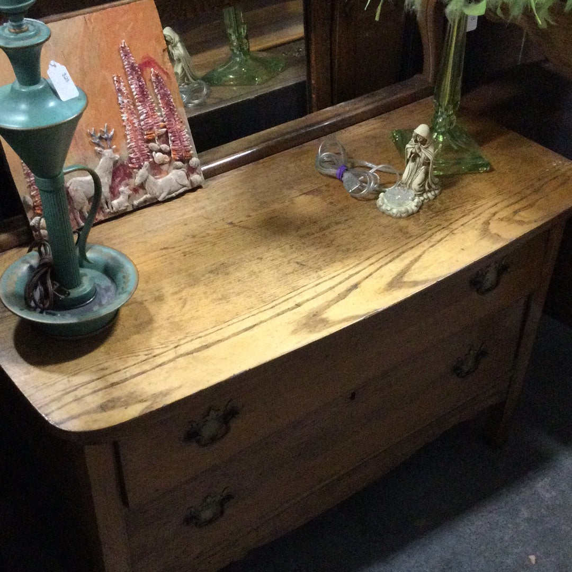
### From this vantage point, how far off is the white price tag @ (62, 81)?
4.8 ft

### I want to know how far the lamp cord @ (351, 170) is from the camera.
6.0 ft

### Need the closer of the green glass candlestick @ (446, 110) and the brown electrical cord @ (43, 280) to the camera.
The brown electrical cord

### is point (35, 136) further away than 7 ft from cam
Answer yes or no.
No

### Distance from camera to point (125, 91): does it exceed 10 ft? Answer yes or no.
No

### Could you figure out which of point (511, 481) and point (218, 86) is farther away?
Point (511, 481)

